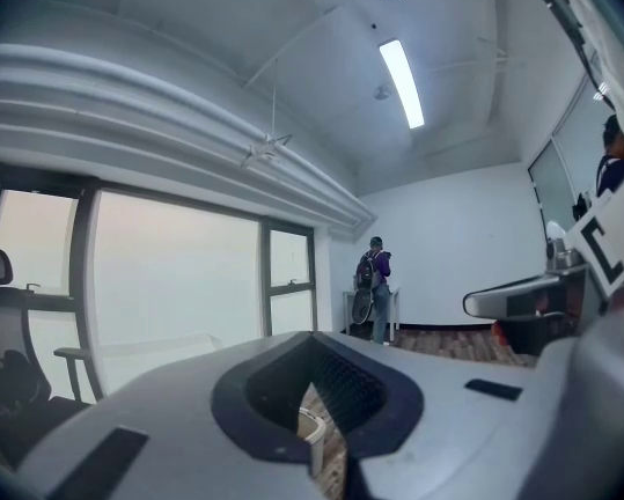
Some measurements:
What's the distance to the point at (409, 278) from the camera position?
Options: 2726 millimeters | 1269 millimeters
2726 millimeters
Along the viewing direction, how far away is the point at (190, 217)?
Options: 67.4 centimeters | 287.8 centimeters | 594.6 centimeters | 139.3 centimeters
139.3 centimeters
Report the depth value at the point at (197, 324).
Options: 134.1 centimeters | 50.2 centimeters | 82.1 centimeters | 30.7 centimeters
134.1 centimeters
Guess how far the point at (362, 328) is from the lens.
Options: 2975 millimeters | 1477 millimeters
2975 millimeters
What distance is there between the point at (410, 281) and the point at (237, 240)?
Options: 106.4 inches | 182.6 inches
106.4 inches
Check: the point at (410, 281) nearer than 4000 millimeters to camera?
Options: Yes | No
Yes
